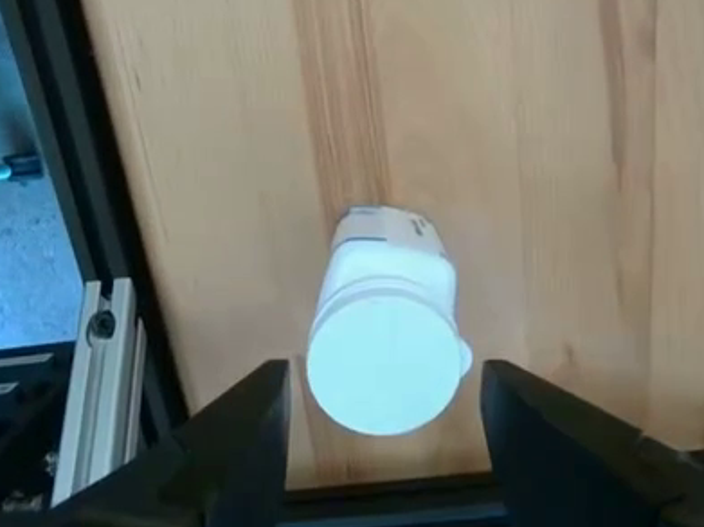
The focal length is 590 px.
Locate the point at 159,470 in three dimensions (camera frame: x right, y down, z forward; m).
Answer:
(-0.021, 0.023, 0.063)

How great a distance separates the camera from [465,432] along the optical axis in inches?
9.94

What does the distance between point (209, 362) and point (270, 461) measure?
0.174 meters

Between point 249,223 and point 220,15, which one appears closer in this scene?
point 220,15

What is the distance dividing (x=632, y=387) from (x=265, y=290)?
0.155 m

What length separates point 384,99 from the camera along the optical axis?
0.213 metres

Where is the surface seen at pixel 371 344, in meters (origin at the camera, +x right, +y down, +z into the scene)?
(0.005, 0.020, 0.142)

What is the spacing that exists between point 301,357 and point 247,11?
0.133 metres

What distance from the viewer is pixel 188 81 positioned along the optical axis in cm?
21.5

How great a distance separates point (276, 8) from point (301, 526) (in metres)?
0.206

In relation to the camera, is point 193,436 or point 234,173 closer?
point 193,436

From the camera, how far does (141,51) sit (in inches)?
8.39

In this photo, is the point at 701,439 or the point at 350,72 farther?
the point at 701,439

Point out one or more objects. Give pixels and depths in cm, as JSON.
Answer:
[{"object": "white bottle", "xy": [382, 328], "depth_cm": 14.1}]

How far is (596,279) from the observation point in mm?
229

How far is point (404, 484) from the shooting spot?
258mm

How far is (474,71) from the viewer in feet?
0.683

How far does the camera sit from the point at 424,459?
0.845 feet
